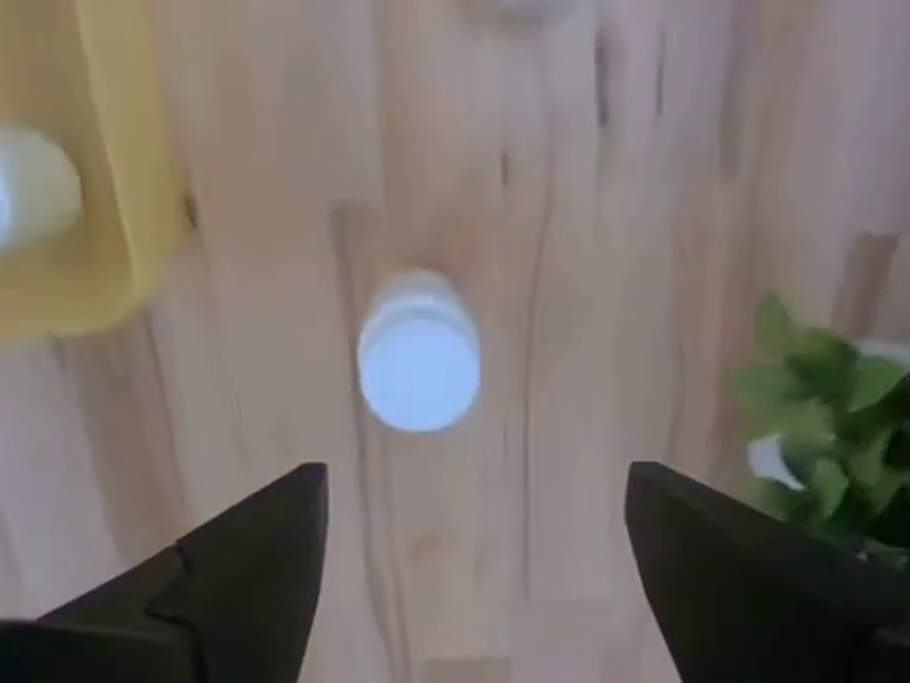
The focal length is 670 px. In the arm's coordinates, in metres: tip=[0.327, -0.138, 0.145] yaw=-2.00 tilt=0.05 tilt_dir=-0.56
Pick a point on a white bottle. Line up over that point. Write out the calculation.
White bottle: at (421, 355)
Spot straight below the gripper: (453, 346)
Gap right in the image ≈ -0.010 m
Gap up in the image ≈ -0.003 m
Image right, in the arm's axes = (cos(yaw), sin(yaw)) = (cos(-2.00), sin(-2.00)) = (-0.416, -0.909)
Image up, in the arm's axes = (-sin(yaw), cos(yaw)) = (0.909, -0.416)
Move = gap right × image right + gap up × image up = -0.010 × (-0.416, -0.909) + (-0.003) × (0.909, -0.416) = (0.001, 0.010) m
Target = tip + move = (0.327, -0.138) + (0.001, 0.010) = (0.328, -0.128) m
Distance to move = √(0.001² + 0.010²) = 0.010 m
Lined up before the move (within 0.02 m)? 0.010 < 0.02, so yes
